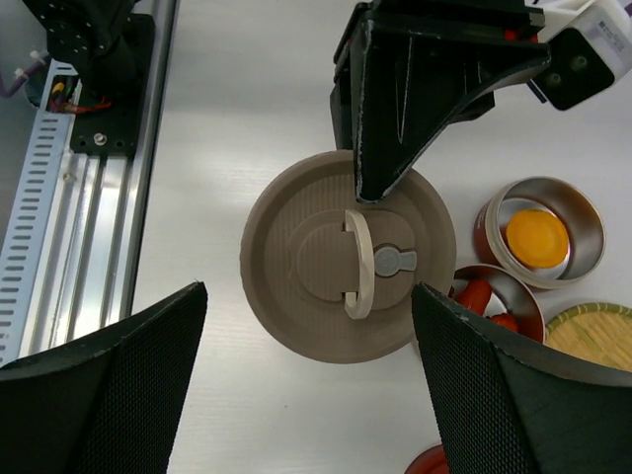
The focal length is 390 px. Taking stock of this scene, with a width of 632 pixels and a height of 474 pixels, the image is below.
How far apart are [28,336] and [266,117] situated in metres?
0.336

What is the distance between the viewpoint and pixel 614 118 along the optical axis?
0.481 meters

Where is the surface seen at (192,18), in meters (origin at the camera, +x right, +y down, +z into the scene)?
(-0.161, -0.289, 0.499)

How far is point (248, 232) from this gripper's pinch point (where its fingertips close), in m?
0.060

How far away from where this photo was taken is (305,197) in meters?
0.198

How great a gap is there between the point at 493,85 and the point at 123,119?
39.7 centimetres

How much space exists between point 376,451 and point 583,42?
34.7 cm

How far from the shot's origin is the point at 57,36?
13.61 inches

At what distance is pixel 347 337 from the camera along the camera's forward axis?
208mm

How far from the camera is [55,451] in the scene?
65mm

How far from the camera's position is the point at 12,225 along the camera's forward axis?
40.1 centimetres

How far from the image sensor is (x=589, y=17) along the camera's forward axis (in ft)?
0.656

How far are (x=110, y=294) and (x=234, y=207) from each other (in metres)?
0.153

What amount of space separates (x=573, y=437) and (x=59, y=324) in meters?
0.432

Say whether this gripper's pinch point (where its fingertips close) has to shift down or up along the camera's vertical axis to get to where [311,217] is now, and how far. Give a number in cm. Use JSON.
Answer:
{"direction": "up", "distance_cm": 3.2}

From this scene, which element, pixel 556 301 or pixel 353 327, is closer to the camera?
pixel 353 327

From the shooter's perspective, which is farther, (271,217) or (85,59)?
(85,59)

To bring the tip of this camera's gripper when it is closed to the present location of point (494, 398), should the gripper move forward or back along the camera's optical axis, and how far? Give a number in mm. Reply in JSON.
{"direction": "back", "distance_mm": 64}

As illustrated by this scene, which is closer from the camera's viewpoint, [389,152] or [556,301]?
[389,152]

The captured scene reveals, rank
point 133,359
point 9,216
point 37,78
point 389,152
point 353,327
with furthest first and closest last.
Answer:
point 37,78, point 9,216, point 353,327, point 389,152, point 133,359

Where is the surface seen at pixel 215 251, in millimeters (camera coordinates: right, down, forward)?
(-105, 12, 406)

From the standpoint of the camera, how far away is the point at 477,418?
0.306ft

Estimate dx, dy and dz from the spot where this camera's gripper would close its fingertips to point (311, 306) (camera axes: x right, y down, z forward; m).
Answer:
(0.001, 0.015, 0.056)

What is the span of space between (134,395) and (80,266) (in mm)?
360

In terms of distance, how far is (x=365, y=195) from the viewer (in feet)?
0.603

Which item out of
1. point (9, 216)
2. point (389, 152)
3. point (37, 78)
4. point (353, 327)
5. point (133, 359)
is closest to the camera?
point (133, 359)

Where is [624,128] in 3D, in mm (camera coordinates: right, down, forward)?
(385, -139, 477)
